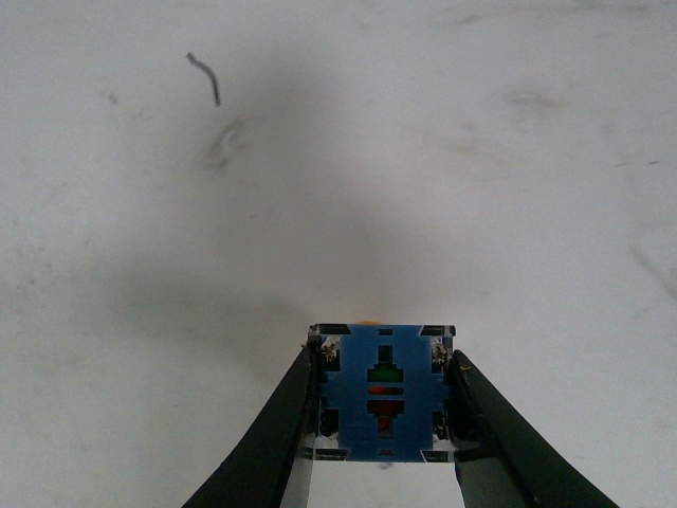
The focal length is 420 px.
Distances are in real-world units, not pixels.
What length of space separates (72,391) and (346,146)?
0.558 ft

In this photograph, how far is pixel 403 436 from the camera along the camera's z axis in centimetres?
8.9

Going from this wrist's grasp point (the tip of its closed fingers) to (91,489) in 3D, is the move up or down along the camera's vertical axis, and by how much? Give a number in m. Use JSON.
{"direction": "down", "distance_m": 0.073}

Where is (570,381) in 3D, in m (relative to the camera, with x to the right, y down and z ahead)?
(0.112, 0.059, 0.203)

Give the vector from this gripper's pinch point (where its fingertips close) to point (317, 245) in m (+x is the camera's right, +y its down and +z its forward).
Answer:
(-0.019, -0.029, 0.104)

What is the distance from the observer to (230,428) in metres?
0.182

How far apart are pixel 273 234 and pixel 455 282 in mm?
92

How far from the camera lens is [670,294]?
22.0 cm

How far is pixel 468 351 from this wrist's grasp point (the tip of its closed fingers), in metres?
0.115

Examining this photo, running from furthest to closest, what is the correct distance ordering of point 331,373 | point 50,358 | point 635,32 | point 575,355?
point 635,32
point 575,355
point 50,358
point 331,373

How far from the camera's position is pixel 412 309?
203mm

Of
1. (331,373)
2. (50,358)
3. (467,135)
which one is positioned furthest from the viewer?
(467,135)

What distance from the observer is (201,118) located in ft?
0.708

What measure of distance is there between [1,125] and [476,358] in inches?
10.09

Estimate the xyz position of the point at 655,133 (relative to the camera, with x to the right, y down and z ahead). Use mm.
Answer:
(184, -73, 243)

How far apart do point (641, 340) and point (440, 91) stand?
0.548 feet

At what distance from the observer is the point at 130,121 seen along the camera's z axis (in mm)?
211

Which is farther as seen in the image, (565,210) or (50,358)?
(565,210)

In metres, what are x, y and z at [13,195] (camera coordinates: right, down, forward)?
(-0.153, -0.031, 0.197)

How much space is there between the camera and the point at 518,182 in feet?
0.739

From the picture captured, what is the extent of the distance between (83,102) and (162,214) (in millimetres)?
74

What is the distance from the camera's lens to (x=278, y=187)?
0.692ft

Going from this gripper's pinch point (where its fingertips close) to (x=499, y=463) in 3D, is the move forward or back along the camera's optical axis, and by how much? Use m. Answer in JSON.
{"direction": "back", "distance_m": 0.031}

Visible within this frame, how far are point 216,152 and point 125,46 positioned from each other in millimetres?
79

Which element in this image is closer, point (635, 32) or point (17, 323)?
point (17, 323)

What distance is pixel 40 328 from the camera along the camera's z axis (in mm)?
184

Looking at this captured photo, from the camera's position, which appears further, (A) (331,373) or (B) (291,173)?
(B) (291,173)
